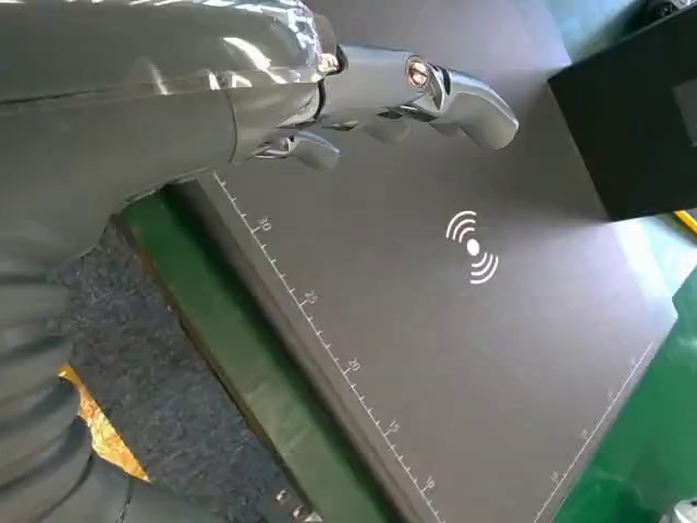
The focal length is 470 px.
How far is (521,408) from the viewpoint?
316mm

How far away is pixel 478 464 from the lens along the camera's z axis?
0.964 feet

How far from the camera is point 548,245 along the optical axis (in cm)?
34.9

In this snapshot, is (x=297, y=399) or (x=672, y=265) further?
(x=672, y=265)

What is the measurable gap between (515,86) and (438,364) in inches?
8.85

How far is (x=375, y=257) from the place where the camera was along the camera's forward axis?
0.913ft

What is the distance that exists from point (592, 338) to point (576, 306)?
0.104 feet

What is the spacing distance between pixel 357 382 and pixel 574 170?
0.26m

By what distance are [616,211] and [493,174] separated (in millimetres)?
135

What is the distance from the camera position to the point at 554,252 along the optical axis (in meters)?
0.35

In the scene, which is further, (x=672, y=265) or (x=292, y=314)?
(x=672, y=265)

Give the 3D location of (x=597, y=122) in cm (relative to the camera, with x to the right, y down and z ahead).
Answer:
(20.1, -11.3, 35.6)

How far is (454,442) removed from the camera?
28.8cm

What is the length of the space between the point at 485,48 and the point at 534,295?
190 mm

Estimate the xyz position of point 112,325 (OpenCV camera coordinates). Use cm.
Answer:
(-41.7, 11.4, 88.0)

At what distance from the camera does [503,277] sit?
1.063ft

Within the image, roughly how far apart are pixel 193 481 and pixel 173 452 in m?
0.07

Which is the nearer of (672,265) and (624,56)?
(624,56)

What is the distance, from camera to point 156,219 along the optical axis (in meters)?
0.25

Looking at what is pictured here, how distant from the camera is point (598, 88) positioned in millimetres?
344

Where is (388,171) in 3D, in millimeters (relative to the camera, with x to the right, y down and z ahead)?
(25, -56, 290)
